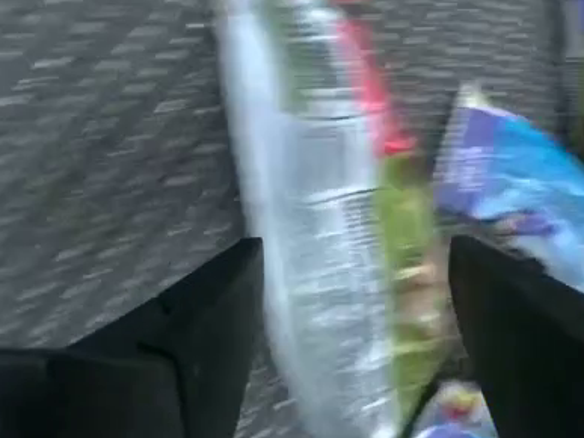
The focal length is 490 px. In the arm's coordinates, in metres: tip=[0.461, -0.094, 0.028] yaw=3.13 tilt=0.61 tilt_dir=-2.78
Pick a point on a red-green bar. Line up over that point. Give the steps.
Red-green bar: at (320, 186)
Spot straight below the gripper: (360, 260)
Error right in the image: about -0.009 m
Error up in the image: about 0.017 m
Image right, in the arm's axes = (cos(yaw), sin(yaw)) = (cos(3.13), sin(3.13)) = (-1.000, 0.012)
Image up, in the arm's axes = (-sin(yaw), cos(yaw)) = (-0.012, -1.000)
Move = error right * image right + error up * image up = -0.009 * (-1.000, 0.012) + 0.017 * (-0.012, -1.000) = (0.009, -0.017) m
New position = tip + move = (0.461, -0.094) + (0.009, -0.017) = (0.470, -0.111) m
Distance to move = sqrt(0.009^2 + (-0.017)^2) = 0.019 m
Already lined up (within 0.02 m)? 0.019 < 0.02, so yes
